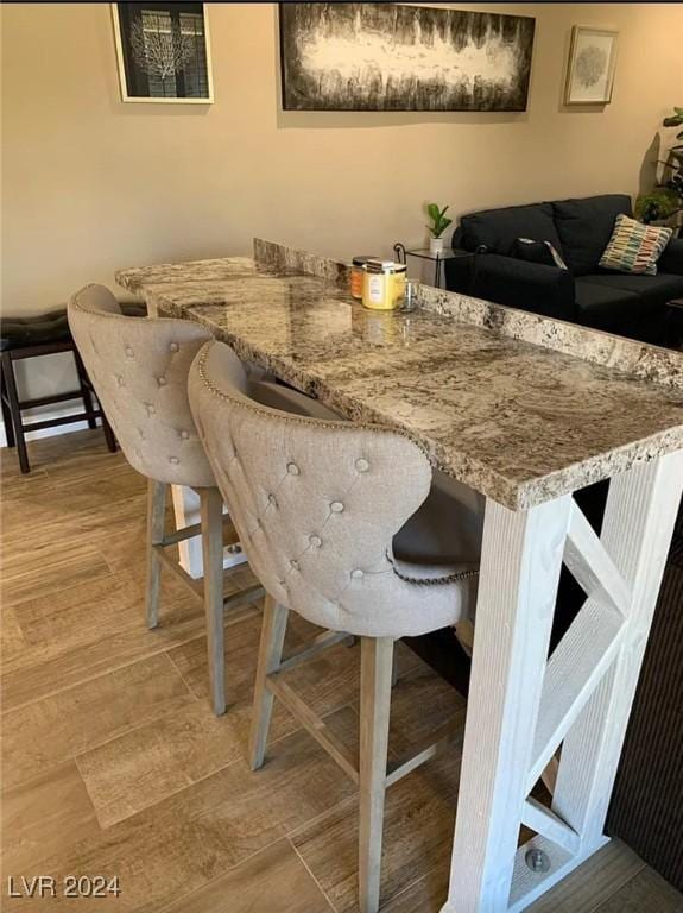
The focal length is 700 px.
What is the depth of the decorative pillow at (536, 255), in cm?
412.1
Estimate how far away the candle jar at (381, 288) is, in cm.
173.1
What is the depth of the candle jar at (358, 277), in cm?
183.1
